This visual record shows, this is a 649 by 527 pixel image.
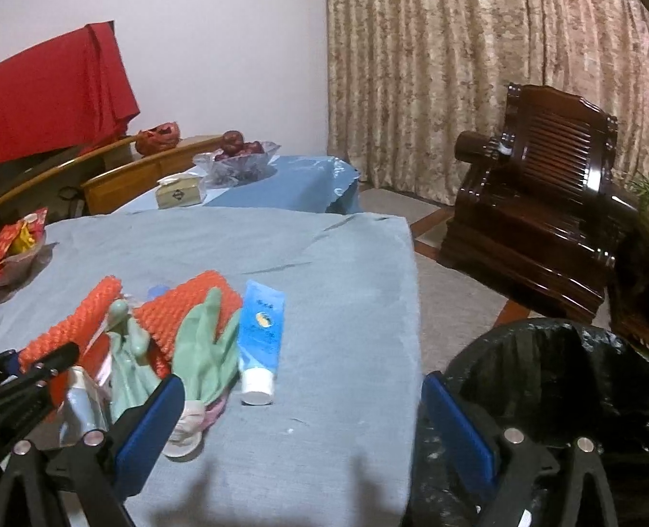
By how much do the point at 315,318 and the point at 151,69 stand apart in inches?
73.98

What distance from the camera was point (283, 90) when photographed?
202.6cm

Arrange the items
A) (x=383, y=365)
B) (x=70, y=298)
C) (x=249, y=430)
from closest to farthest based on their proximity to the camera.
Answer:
(x=249, y=430) < (x=383, y=365) < (x=70, y=298)

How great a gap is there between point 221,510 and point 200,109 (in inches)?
80.92

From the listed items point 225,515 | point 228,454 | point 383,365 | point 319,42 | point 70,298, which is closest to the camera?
point 225,515

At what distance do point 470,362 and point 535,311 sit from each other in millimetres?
1138

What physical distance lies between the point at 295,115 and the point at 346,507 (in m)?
2.49

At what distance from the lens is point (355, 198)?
1141mm

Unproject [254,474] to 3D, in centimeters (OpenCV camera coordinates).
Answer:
(-4.8, 15.0, 16.9)

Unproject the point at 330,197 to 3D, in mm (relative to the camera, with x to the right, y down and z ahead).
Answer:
(21, -218, 963)

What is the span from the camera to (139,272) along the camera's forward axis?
0.41 meters

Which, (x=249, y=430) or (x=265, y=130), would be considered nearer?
(x=249, y=430)

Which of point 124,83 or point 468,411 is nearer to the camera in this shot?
point 468,411

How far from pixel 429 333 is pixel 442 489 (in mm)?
895

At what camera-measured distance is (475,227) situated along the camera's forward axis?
115.4cm

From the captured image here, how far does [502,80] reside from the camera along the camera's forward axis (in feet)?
4.36

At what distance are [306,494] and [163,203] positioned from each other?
0.70m

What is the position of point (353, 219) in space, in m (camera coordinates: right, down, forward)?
(0.050, -0.078, 0.514)

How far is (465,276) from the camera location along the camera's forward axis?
1265 millimetres

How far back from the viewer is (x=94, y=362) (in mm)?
200

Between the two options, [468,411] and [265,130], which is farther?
[265,130]

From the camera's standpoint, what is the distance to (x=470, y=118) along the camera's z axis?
1666 mm

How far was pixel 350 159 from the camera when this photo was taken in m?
2.48
